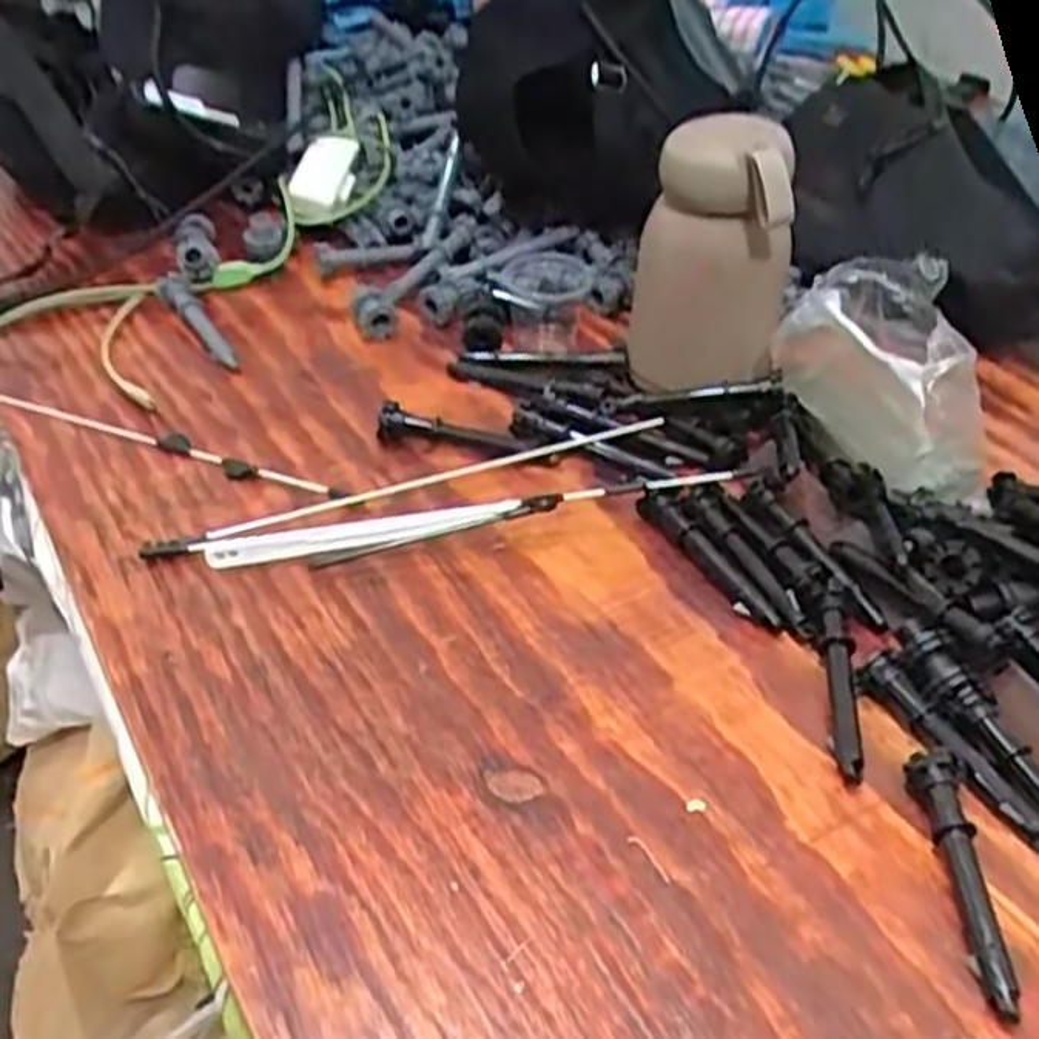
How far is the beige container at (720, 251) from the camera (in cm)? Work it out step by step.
Edges: (733, 113), (696, 387)
Actual size: about 14.6 cm
Size in the image = sqrt((733 - 696)^2 + (387 - 113)^2) = 276 px
Focal length: about 1100 px
Distance from the camera = focal length * actual size / size in the image = 1100 * 14.6 / 276 = 58.2 cm
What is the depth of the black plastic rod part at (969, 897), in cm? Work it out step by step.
Edges: (928, 750), (1004, 1021)
Actual size: about 9.8 cm
Size in the image = sqrt((1004 - 928)^2 + (1021 - 750)^2) = 281 px
Distance from the camera = focal length * actual size / size in the image = 1100 * 9.8 / 281 = 38.4 cm
